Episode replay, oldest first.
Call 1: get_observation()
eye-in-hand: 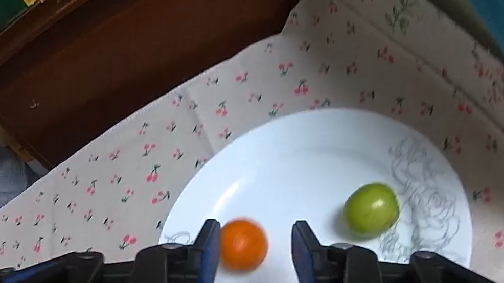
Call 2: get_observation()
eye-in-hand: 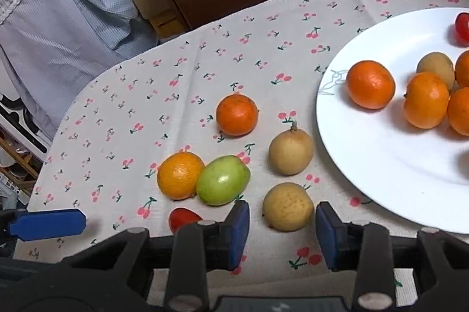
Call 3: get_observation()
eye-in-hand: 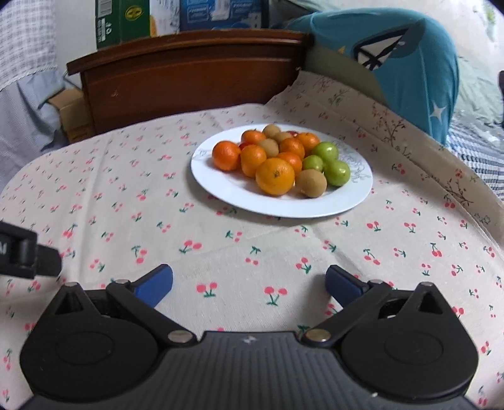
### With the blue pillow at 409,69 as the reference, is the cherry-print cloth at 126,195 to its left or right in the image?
left

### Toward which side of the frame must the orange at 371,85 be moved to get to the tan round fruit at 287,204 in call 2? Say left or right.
left

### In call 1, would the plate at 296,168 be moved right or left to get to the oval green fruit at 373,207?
right

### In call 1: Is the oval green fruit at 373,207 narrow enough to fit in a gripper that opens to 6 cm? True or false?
true

